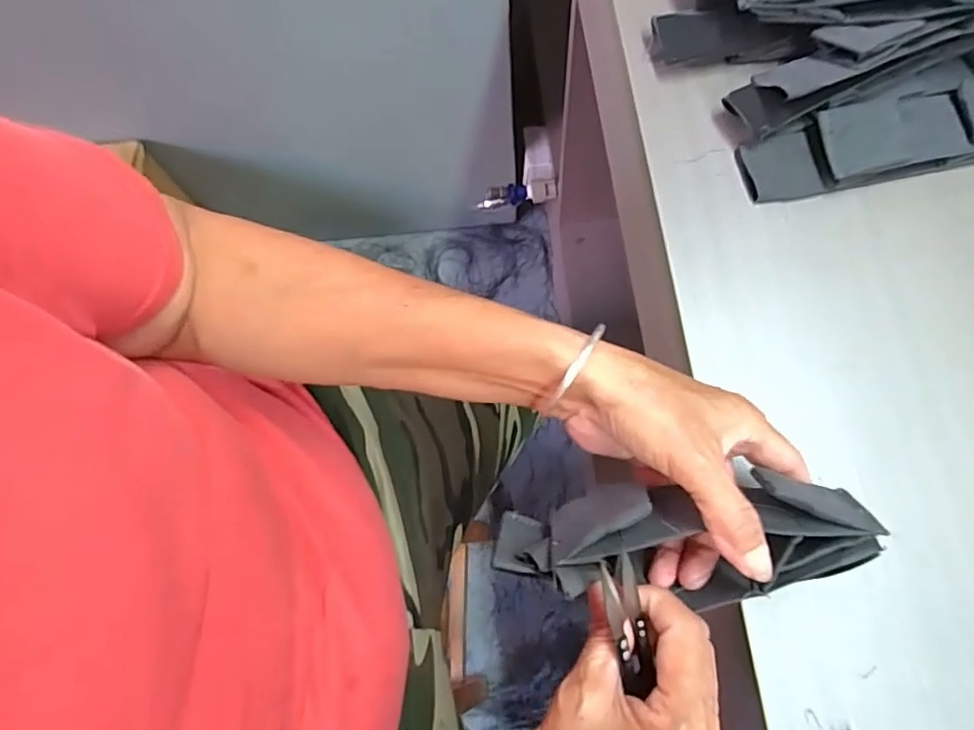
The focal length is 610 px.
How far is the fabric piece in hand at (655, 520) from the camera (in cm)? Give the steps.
Edges: (494, 567), (873, 517)
True size ≈ 18.0 cm
Size in the image = √((873 - 494)² + (567 - 517)²) = 382 px
Distance from the camera = focal length × true size / size in the image = 610 × 18.0 / 382 = 28.7 cm
